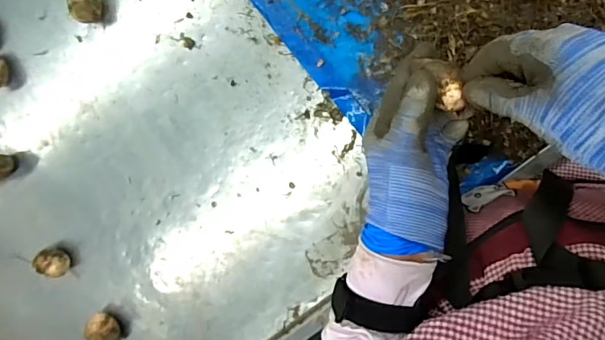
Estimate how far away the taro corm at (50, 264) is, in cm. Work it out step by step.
Endpoints: (32, 262), (73, 262)
Physical size ≈ 5.6 cm
Apparent size = 73 - 32 = 41 px
Focal length ≈ 450 px
Distance from the camera = focal length * physical size / apparent size = 450 * 5.6 / 41 = 61.5 cm
